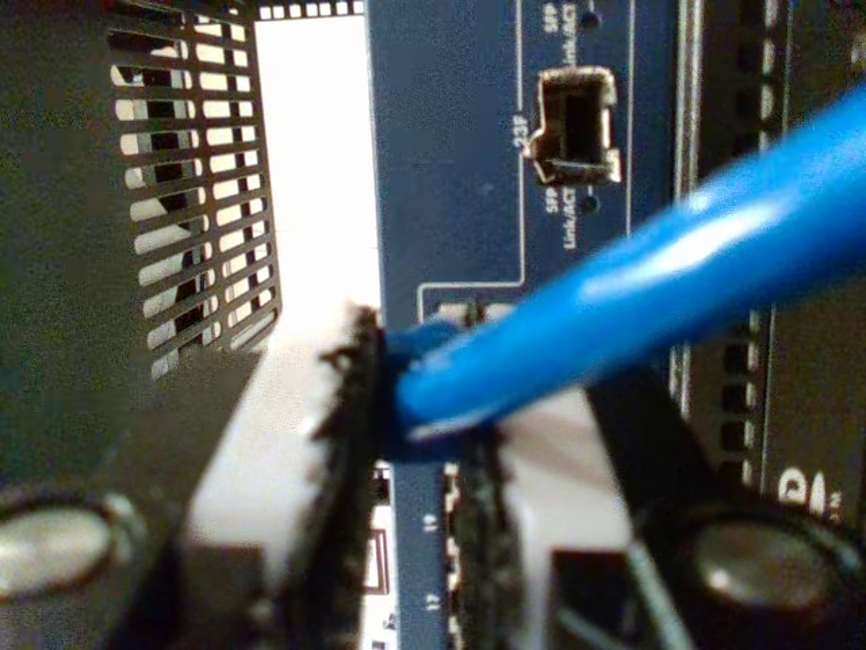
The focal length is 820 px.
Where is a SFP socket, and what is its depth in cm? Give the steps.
Location: (575, 129)
Edge pixels: (565, 66), (574, 185)
Size in pixels = sqrt((574 - 565)**2 + (185 - 66)**2) = 119 px
Real size ~ 1.6 cm
Distance from the camera = focal length * real size / size in pixels = 820 * 1.6 / 119 = 11.0 cm
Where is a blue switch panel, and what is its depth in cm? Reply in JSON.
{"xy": [447, 178], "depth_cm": 12.1}
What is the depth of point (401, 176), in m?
0.12
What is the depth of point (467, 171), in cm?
12.0
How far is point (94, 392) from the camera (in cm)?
32.1
